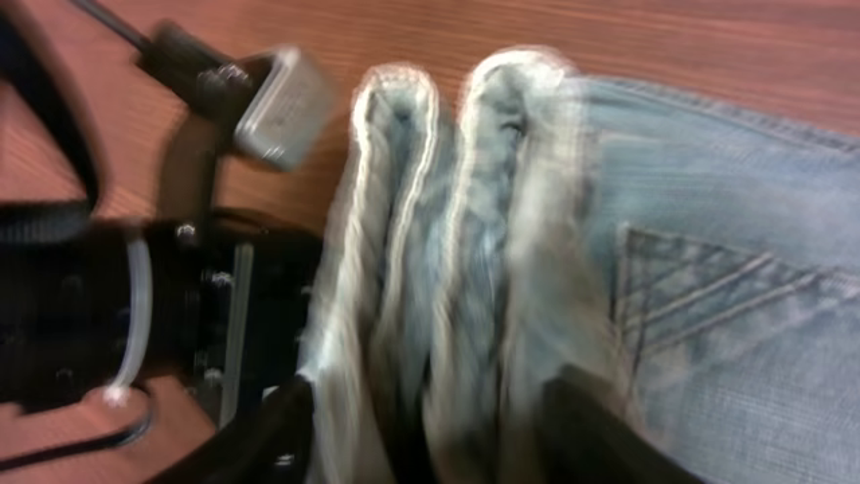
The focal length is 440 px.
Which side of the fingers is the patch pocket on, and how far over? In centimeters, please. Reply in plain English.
12.8 cm right, roughly.
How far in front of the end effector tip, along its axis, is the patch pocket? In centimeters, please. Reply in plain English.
7.6 cm more.
